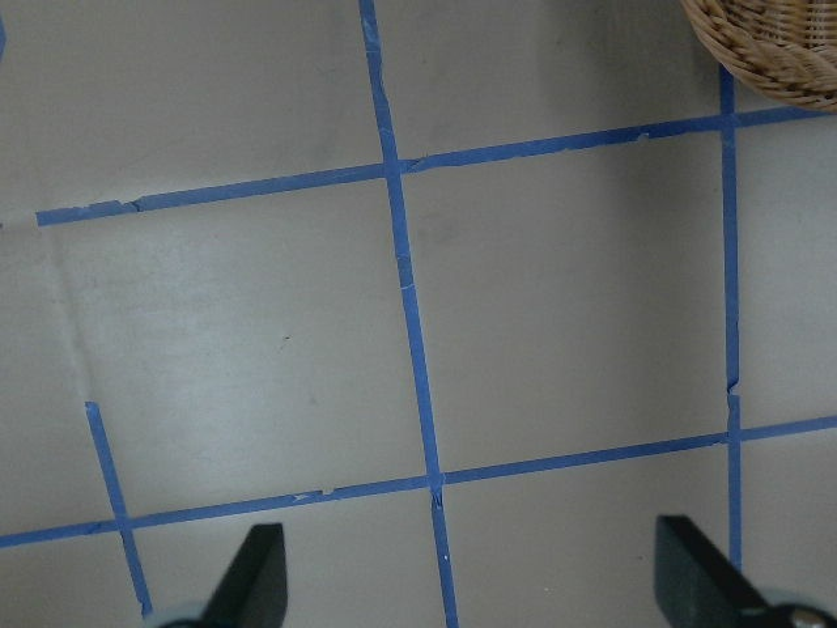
[request] right of the claw: the basket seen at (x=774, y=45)?
(A) No
(B) Yes
[reply] B
[request] Report the depth value at the basket.
(A) 40 centimetres
(B) 87 centimetres
(C) 192 centimetres
[reply] A
[request] Up or down, in the image from the gripper's camera, to point the fingers at the basket?
(A) up
(B) down
[reply] A
